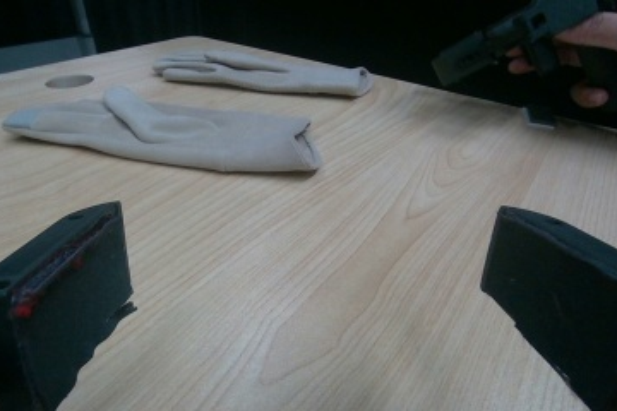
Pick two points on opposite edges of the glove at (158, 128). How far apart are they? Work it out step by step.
Physical size: about 22.4 cm
Opposite edges: (38, 108), (320, 156)
Size in the image = sqrt((320 - 38)^2 + (156 - 108)^2) = 286 px
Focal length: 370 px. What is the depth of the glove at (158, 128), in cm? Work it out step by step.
Depth = focal length * physical size / size in the image = 370 * 22.4 / 286 = 29.0 cm
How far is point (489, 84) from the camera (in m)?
0.38
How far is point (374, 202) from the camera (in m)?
0.23
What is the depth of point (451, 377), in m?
0.14
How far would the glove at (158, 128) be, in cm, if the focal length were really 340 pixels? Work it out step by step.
Depth = focal length * physical size / size in the image = 340 * 22.4 / 286 = 26.6 cm
